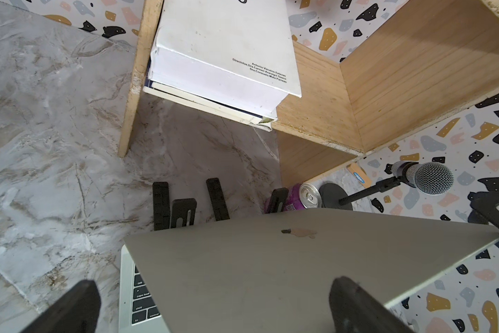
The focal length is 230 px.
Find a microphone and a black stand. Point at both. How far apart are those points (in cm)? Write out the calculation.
Microphone: pixel (430, 176), depth ≈ 37.3 cm
Black stand: pixel (335, 198), depth ≈ 61.3 cm
Gap across the image ≈ 7.7 cm
Depth gap = 61.3 − 37.3 = 24.0 cm
Distance = √(gap across the image² + depth gap²) = √(7.7² + 24.0²) = 25.2 cm
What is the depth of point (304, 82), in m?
0.397
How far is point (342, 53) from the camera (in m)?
0.616
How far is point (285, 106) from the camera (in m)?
0.350
